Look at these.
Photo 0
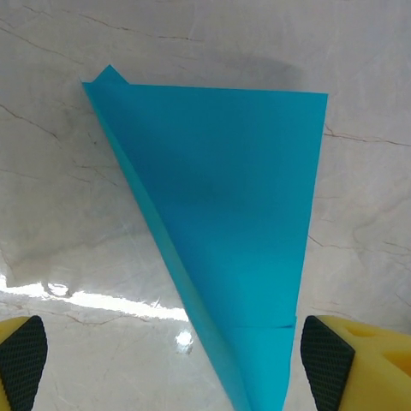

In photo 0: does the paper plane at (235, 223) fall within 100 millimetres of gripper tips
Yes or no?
yes
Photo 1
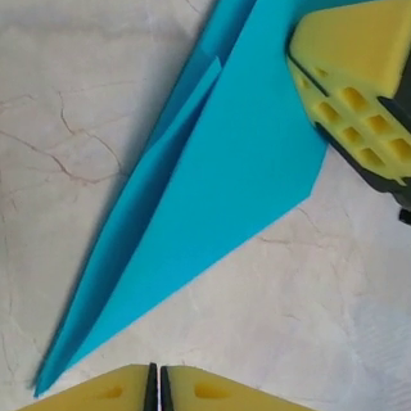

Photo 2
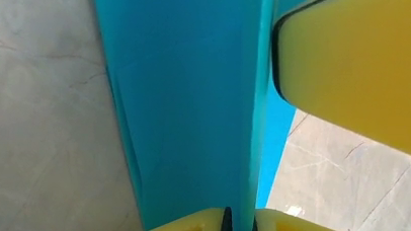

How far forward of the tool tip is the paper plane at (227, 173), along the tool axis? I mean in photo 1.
About 82 millimetres along the axis.
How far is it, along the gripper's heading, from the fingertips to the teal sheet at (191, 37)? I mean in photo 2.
19 millimetres ahead.
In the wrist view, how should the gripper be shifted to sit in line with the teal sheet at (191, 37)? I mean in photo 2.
The move is 11 millimetres left and 40 millimetres up.
